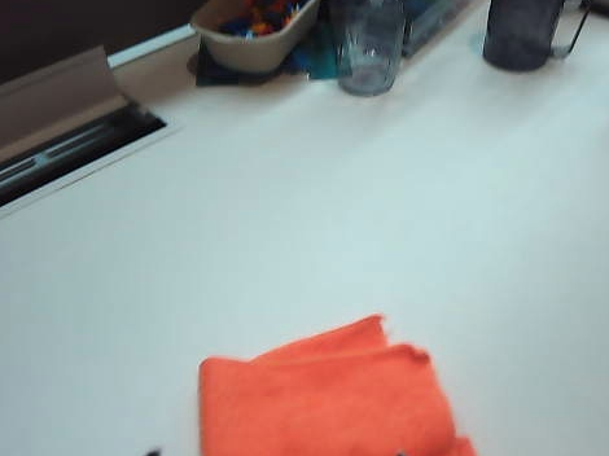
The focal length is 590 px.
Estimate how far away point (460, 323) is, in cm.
42.7
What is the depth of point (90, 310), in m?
0.442
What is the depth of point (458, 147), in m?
0.568
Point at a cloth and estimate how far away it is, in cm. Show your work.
Pixel: (321, 435)
Edge pixels: (200, 433), (458, 433)
Span in the image = 458 - 200 = 258 px
Actual span ≈ 15.5 cm
Depth = focal length × actual span / span in the image = 590 × 15.5 / 258 = 35.4 cm
